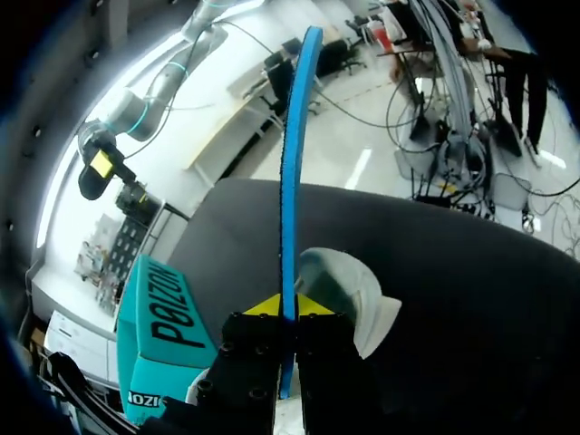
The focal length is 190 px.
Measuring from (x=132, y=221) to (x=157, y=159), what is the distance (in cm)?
96.1

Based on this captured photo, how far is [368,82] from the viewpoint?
210.5cm

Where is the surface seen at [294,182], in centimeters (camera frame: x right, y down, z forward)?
(0.2, -1.7, 8.0)

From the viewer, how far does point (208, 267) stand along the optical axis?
1.465ft

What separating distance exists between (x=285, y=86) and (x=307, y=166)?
1212 mm

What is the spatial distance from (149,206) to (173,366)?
2.514 meters

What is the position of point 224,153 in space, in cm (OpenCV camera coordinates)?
(-109.7, -114.5, 291.6)

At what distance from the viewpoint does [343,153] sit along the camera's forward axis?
162.1 cm

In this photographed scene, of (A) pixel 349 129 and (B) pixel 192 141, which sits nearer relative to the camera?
(A) pixel 349 129

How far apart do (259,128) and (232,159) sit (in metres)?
0.776

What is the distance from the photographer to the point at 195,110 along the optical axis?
2.338 meters

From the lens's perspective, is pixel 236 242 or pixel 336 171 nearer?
pixel 236 242

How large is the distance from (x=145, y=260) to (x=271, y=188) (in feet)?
1.350

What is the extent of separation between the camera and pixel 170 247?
2670 millimetres

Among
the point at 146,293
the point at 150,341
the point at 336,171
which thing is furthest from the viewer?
the point at 336,171

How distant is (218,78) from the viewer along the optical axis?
2381mm

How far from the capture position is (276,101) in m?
2.518

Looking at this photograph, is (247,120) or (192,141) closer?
(192,141)

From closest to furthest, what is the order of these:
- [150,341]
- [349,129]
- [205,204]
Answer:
[150,341] → [205,204] → [349,129]

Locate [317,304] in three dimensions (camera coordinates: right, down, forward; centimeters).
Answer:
(1.5, 4.5, 9.8)

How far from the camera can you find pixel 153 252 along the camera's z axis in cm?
247.8

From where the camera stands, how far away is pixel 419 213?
207 millimetres

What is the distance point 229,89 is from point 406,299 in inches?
139.48
